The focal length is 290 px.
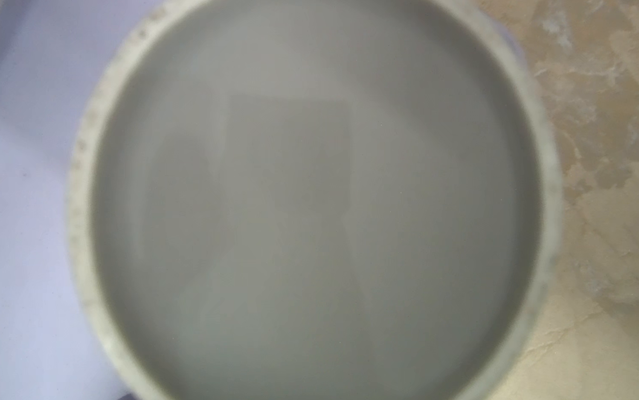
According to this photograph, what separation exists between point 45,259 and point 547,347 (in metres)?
0.291

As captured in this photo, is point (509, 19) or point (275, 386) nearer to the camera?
point (275, 386)

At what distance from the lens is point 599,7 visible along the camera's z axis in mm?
160

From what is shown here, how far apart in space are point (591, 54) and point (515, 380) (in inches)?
6.94

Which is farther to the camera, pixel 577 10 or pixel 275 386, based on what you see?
pixel 577 10

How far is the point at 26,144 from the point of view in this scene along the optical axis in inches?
6.25

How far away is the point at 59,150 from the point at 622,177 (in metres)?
0.319

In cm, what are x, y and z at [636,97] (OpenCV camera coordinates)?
(17.6, -5.4, 16.3)

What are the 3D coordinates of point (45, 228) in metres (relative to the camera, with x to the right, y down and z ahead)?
(-0.158, 0.015, 0.162)

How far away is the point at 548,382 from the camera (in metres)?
0.172

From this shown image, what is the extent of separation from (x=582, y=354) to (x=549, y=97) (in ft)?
0.448

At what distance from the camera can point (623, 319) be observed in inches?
6.70

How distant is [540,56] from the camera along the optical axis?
0.161 metres

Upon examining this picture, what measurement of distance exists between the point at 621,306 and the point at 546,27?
5.99 inches

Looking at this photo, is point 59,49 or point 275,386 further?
point 59,49

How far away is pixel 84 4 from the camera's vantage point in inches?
6.08

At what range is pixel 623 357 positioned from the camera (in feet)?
0.563

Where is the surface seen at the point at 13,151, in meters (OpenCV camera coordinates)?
(-0.176, -0.026, 0.159)

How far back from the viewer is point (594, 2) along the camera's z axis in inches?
6.29

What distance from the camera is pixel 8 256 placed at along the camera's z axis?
16.3 centimetres

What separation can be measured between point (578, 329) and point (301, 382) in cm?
19.6
